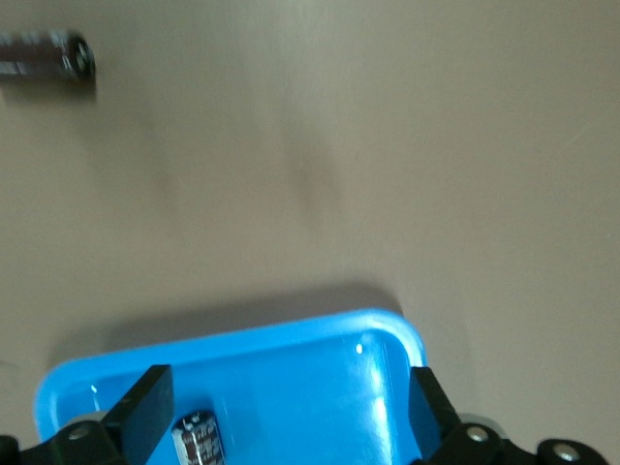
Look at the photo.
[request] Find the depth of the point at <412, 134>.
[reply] 0.28 m
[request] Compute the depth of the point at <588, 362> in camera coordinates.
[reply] 0.30 m
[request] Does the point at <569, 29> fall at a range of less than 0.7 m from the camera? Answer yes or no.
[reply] yes
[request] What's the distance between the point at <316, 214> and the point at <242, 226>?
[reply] 0.05 m
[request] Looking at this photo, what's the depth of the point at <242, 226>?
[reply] 0.29 m
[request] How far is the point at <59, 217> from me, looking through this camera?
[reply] 0.28 m
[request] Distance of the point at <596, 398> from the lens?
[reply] 0.30 m
